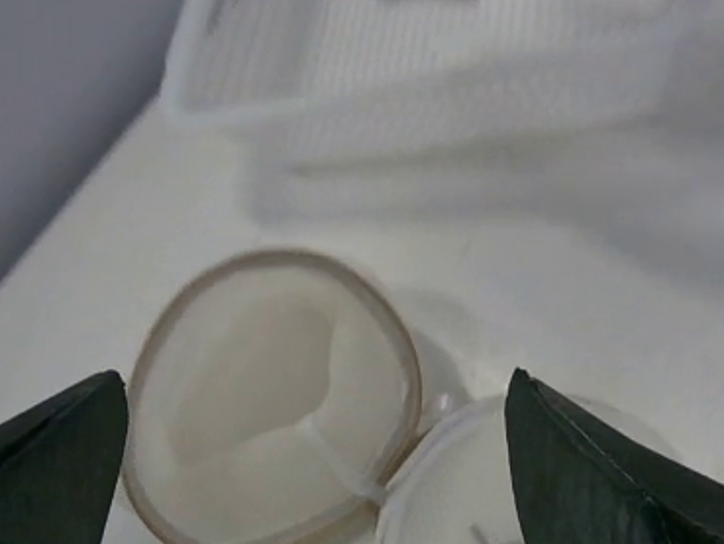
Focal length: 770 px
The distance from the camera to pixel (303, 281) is 414 millimeters.
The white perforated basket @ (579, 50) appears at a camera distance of 392 millimeters.
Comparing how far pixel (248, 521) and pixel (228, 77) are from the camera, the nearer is pixel (248, 521).
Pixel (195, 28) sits 554 millimeters from the camera.
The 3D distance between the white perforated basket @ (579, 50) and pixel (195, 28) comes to 287 millimeters.
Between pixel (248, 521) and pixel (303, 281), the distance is 135 millimeters.
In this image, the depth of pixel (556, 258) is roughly 463 millimeters.
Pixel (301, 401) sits 409 millimeters from the camera.
